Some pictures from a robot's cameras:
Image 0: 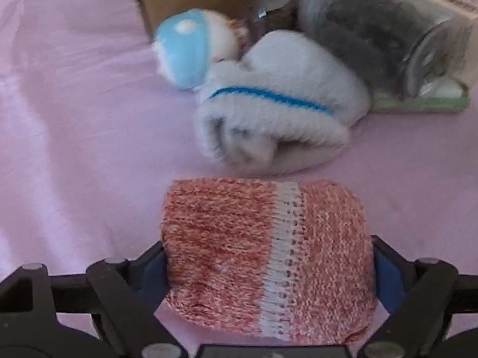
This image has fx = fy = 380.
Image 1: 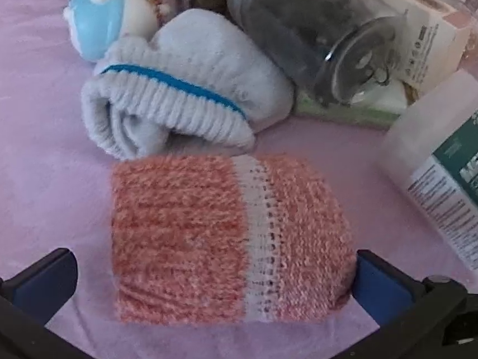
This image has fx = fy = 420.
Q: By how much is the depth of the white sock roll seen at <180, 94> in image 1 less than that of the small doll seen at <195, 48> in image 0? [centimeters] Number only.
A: 3.6
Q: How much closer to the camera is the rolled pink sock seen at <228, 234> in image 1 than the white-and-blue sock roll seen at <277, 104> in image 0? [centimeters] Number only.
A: 3.5
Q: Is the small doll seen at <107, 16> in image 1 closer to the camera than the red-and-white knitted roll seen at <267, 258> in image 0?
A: no
